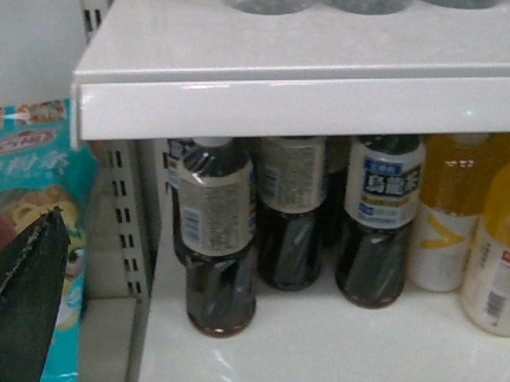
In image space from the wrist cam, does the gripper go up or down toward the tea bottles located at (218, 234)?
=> down
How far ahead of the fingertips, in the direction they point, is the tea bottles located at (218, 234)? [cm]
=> 25.0
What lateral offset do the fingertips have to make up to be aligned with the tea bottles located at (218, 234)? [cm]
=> left 2.5
